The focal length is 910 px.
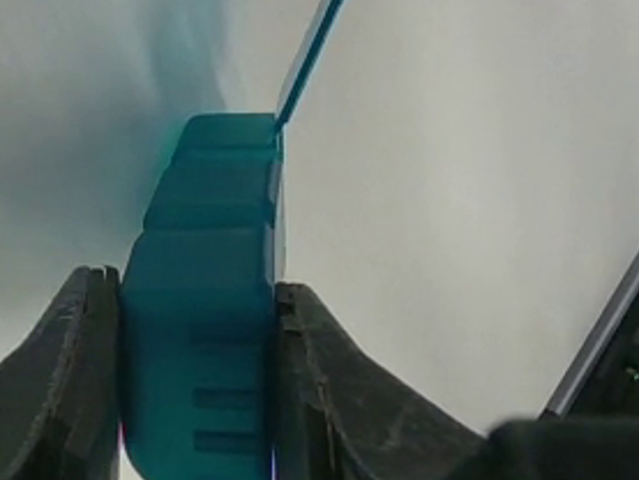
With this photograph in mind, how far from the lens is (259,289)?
12.9 centimetres

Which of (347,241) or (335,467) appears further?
(347,241)

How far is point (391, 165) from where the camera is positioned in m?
0.279

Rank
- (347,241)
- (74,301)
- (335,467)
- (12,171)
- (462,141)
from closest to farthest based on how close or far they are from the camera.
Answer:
(335,467), (74,301), (12,171), (347,241), (462,141)

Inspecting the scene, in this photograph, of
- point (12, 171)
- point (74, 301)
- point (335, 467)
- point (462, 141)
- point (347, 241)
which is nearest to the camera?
point (335, 467)

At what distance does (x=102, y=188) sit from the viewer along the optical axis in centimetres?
18.3

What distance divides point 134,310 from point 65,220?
58 millimetres

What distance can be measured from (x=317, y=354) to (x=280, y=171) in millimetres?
74

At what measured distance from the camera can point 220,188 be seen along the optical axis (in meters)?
0.160

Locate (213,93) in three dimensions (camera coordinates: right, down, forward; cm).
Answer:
(-2.4, -3.3, 20.4)

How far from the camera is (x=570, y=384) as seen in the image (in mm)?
480

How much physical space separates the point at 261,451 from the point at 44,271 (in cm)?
6.7

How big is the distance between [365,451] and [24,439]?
30 mm

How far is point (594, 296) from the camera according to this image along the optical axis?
0.478 m

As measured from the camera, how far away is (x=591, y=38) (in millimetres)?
393

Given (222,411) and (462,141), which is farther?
(462,141)

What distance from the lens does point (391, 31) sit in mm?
261

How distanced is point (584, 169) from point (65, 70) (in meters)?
0.307

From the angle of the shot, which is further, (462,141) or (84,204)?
(462,141)

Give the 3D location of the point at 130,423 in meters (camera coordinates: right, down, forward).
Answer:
(-0.028, 0.027, 0.132)

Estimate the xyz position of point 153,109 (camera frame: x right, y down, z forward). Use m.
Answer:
(-0.036, -0.028, 0.190)

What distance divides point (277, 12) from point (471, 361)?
193mm

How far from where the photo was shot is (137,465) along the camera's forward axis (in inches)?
5.30
